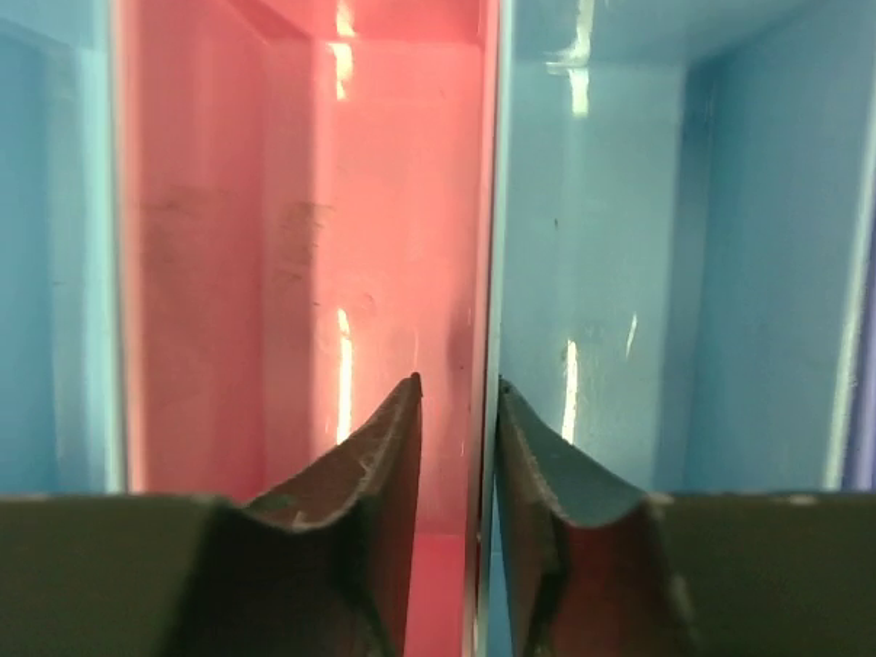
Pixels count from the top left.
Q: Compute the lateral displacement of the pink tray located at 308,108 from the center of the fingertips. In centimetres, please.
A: 4.6 cm to the left
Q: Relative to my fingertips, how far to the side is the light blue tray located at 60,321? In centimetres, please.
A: 13.3 cm to the left
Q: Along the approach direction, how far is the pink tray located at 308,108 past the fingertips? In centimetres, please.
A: approx. 8.4 cm
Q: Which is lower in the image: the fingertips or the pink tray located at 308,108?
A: the fingertips
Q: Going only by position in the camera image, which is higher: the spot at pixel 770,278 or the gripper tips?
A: the spot at pixel 770,278
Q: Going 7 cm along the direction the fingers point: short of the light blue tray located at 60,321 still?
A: no
